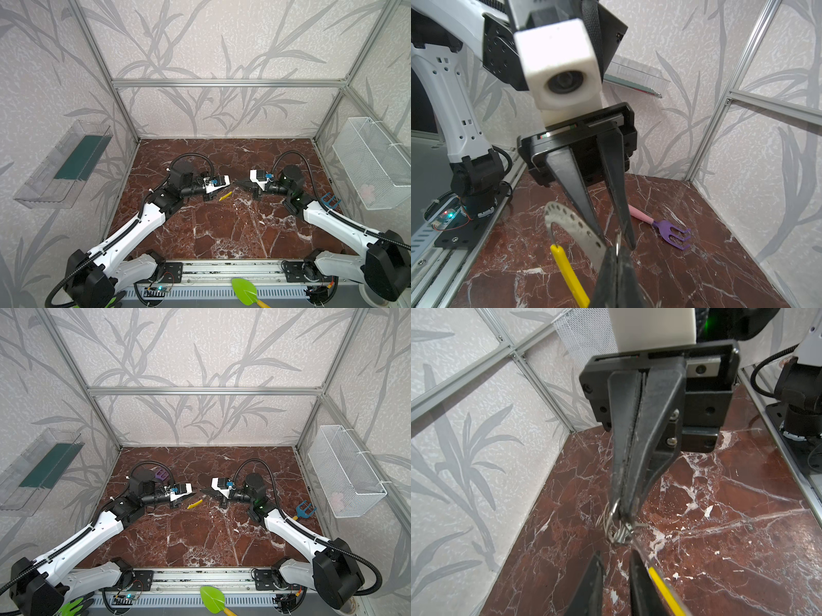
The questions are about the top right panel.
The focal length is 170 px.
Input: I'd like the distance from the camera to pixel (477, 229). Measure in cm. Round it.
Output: 38 cm
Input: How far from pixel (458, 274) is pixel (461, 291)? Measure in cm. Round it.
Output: 4 cm
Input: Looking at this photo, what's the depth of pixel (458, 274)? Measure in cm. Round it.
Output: 32 cm
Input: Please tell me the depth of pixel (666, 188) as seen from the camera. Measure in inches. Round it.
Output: 29 in
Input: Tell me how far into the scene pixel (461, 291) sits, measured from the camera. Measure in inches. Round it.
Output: 12 in
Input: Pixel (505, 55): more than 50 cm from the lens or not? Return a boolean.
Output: False
